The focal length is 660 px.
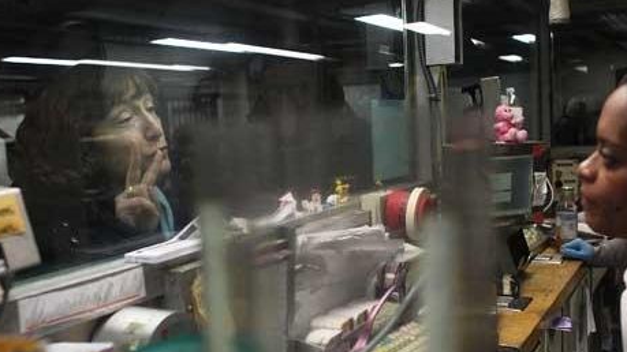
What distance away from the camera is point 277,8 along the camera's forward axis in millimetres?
3168

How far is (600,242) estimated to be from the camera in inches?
143

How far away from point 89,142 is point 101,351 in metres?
1.21

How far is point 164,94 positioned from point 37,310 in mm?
908

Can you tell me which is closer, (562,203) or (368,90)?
(368,90)

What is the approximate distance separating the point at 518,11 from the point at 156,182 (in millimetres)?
4478

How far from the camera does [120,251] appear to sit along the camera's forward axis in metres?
1.77

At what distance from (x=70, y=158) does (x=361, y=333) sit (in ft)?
3.19

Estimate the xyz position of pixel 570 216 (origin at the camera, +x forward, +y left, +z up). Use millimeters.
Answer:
(3836, -1483, -234)

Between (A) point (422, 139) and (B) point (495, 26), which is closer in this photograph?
(A) point (422, 139)

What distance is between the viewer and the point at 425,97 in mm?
3657

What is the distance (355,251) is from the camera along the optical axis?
7.02 ft

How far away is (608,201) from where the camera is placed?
4.16ft

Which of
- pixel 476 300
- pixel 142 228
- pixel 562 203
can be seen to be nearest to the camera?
pixel 476 300

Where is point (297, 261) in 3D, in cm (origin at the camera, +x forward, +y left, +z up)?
(164, 4, -21)

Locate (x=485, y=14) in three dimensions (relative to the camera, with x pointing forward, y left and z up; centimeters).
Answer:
(509, -131, 123)

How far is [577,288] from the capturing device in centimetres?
333

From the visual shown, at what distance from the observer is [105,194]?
76.5 inches

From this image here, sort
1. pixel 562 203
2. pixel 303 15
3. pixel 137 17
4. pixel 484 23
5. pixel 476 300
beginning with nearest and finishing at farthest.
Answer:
pixel 476 300 → pixel 137 17 → pixel 303 15 → pixel 562 203 → pixel 484 23

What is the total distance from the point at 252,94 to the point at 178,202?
287mm

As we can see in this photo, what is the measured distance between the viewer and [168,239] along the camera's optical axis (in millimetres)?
1809

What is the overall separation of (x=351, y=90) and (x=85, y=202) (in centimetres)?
175
